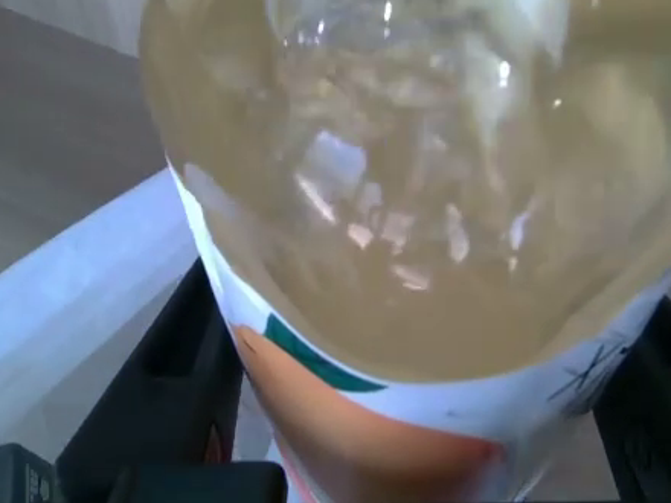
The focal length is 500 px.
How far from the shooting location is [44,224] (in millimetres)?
369

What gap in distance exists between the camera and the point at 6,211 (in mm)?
377

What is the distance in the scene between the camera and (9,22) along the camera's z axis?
50.6 cm

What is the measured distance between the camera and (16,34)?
507mm
